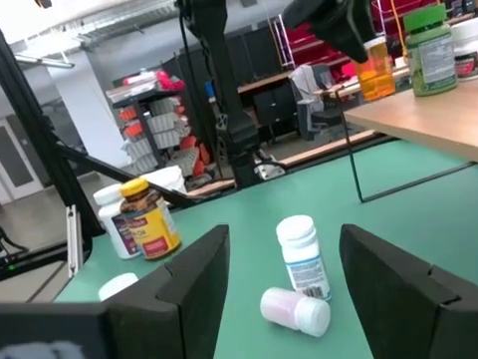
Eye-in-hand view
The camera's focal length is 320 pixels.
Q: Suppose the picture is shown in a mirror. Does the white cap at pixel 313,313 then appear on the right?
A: No.
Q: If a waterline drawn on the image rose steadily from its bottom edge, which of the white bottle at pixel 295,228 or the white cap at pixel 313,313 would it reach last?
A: The white bottle.
